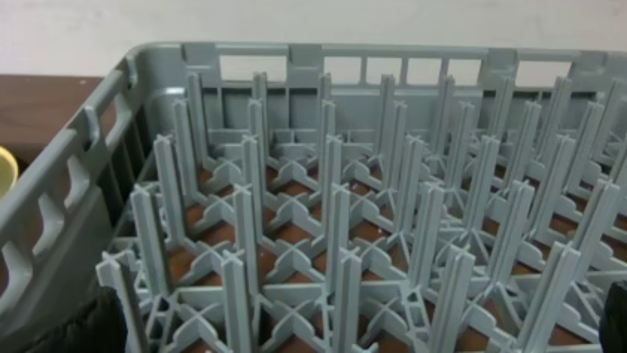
Operator: closer one? the surface at (x=618, y=172) / the surface at (x=396, y=72)
Robot: the surface at (x=618, y=172)
Operator: The surface at (x=285, y=169) vs the surface at (x=471, y=320): is the first one nearer the camera? Yes or no?
Robot: no
Operator: I'd like the distance from the camera to the surface at (x=8, y=204).
Robot: around 24.0cm
Operator: How far does the surface at (x=249, y=169) lie from the point of view of this shot?
Robot: around 36.9cm
Operator: So how far away from us is the surface at (x=541, y=240) in this picture?
Robot: around 35.2cm
Operator: Please compute the straight-line distance between the surface at (x=285, y=169) and the surface at (x=541, y=240).
Robot: around 21.1cm
